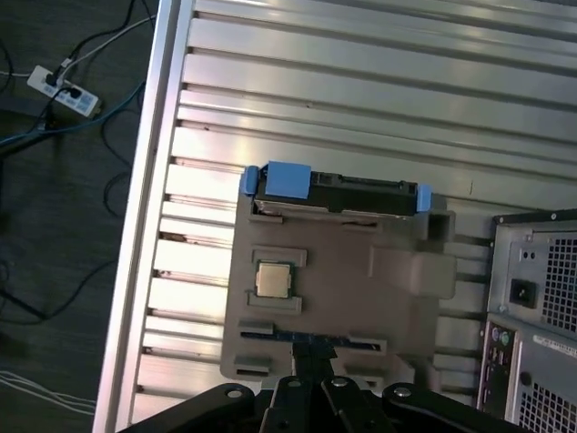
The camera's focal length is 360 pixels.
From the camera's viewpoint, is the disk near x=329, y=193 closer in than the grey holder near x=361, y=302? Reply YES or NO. YES.
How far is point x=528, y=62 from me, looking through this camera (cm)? About 39.4 cm.
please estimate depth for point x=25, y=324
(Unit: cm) About 117.7 cm from the camera.
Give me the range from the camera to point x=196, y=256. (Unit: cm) The camera is 37.4 cm from point x=196, y=256.
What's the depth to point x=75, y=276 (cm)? About 118.8 cm from the camera.
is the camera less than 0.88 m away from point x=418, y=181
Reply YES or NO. YES.
